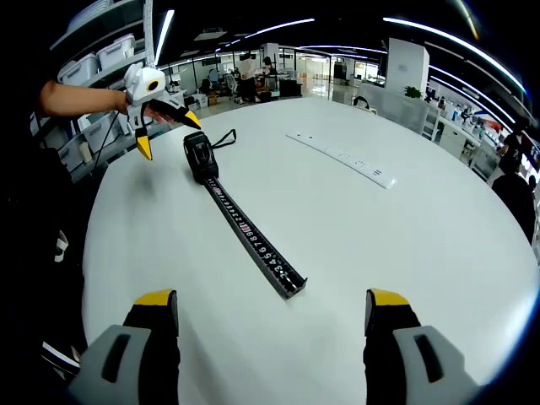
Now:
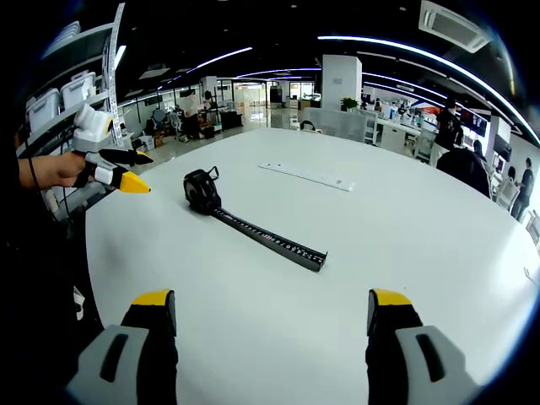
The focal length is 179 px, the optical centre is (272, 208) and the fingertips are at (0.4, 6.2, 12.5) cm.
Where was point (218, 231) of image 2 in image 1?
[200, 206]
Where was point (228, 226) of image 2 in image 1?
[214, 202]
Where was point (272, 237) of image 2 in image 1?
[251, 230]
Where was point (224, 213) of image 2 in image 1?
[215, 185]
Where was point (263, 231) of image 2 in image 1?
[245, 219]
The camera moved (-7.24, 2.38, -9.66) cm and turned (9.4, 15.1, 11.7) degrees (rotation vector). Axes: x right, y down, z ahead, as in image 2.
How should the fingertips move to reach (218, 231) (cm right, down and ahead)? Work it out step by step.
Match in image 1: (200, 206)
Lens distortion: small
With the camera's turn undone = (200, 206) rotated by (-9.4, -15.1, -11.7) degrees = (140, 261)
Parallax in x = 140 − 218 = -78 px
Pixels from centre = 140 − 272 = -132 px
Depth = (focal length × move right − pixels from centre × move ahead) ÷ parallax = (179 × (-7.24) − (-132) × (-9.66)) ÷ (-78) = (-1295.96 − 1275.12) ÷ (-78) = -2571.08 ÷ (-78) = 33.0 cm
Right of the camera ≈ -10.5 cm
Down from the camera ≈ 4.5 cm
From the fingertips = (right, down, depth) − fingertips = (-10.5, 4.5, 33.0) − (0.4, 6.2, 12.5) = (-10.9, -1.7, 20.5) cm
Would closing now pinch that exact spot? no
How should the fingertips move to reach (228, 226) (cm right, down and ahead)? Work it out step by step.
Match in image 1: (214, 202)
Lens distortion: small
With the camera's turn undone = (214, 202) rotated by (-9.4, -15.1, -11.7) degrees = (158, 252)
Parallax in x = 158 − 228 = -70 px
Pixels from centre = 158 − 272 = -114 px
Depth = (focal length × move right − pixels from centre × move ahead) ÷ parallax = (179 × (-7.24) − (-114) × (-9.66)) ÷ (-70) = (-1295.96 − 1101.24) ÷ (-70) = -2397.2 ÷ (-70) = 34.2 cm
Right of the camera ≈ -8.8 cm
Down from the camera ≈ 3.6 cm
From the fingertips = (right, down, depth) − fingertips = (-8.8, 3.6, 34.2) − (0.4, 6.2, 12.5) = (-9.2, -2.6, 21.7) cm
Would closing now pinch that exact spot? no
